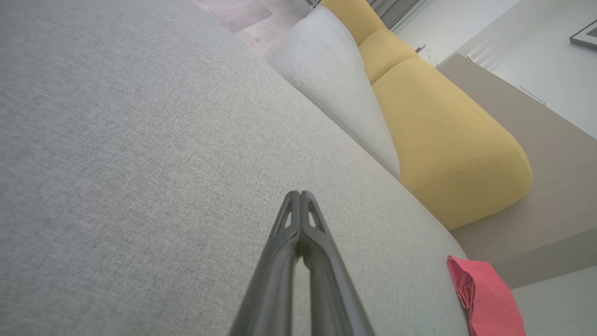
The camera sees the spot at (208, 259) at a depth of 0.158 meters.
The direct distance between the spot at (218, 227) and the spot at (208, 259) works out to 0.024 meters.
The camera's distance to the spot at (246, 187) comes out to 0.209 meters.
The camera sees the spot at (484, 311) at a depth of 0.386 meters.
The scene depth at the spot at (79, 40) is 0.183 meters.
From the lens, the spot at (92, 180) is about 0.136 meters away.
